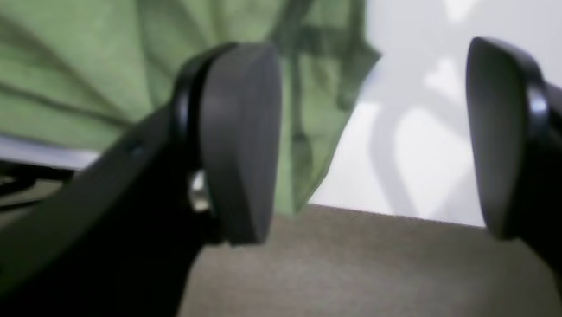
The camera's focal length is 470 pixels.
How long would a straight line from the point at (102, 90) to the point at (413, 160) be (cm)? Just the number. 14.6
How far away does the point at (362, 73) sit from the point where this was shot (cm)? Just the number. 20.5
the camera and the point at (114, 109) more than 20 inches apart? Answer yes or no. no
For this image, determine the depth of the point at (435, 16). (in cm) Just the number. 18.9
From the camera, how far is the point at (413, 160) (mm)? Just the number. 217
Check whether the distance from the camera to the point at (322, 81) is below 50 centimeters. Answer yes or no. yes
